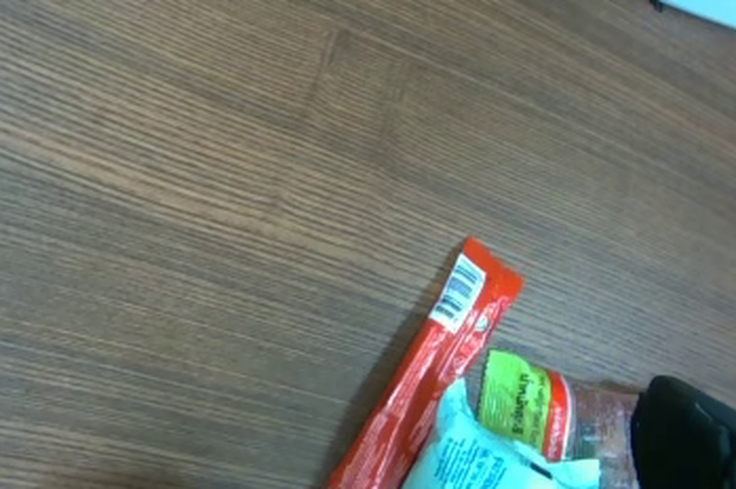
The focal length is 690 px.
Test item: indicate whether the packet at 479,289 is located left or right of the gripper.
Right.
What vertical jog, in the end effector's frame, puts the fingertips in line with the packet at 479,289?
Down by 10.9 cm.
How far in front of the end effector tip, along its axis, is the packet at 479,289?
18.3 cm.
